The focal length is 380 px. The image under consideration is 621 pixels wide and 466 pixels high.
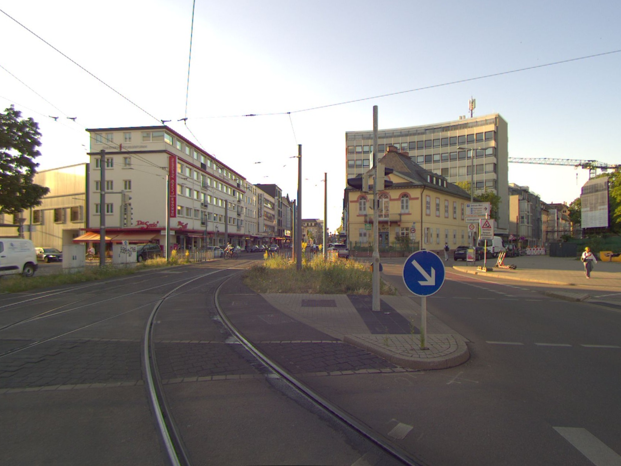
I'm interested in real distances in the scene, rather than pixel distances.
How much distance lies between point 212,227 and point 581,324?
2434 inches

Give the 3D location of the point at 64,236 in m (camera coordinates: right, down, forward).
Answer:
(-33.75, 0.42, 50.88)

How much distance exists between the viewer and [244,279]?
51.3ft

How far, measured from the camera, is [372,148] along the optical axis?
8.79 m

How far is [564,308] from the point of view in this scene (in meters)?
9.47

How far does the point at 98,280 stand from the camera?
51.0 ft

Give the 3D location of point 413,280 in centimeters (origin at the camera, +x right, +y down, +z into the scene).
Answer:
(137, 61, 518)

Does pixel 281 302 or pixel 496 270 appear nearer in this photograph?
pixel 281 302

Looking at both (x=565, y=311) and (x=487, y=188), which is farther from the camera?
(x=487, y=188)

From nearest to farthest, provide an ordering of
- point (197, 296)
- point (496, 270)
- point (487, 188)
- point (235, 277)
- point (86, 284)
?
point (197, 296), point (86, 284), point (235, 277), point (496, 270), point (487, 188)

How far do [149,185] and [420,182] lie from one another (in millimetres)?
34361

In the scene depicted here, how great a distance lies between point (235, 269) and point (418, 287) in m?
17.8

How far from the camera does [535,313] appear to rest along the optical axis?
8642 mm

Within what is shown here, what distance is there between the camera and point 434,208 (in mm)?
54760

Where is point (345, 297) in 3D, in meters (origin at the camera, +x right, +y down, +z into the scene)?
(0.98, 1.73, 10.78)

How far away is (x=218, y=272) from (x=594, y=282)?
57.4ft

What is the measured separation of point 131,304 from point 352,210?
45.3 meters

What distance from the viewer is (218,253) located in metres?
47.8

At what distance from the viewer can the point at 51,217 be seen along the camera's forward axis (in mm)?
51949

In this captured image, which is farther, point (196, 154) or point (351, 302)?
point (196, 154)

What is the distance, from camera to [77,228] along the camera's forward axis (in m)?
49.5

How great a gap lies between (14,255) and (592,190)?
6136cm

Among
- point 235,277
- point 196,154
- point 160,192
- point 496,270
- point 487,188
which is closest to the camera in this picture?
point 235,277
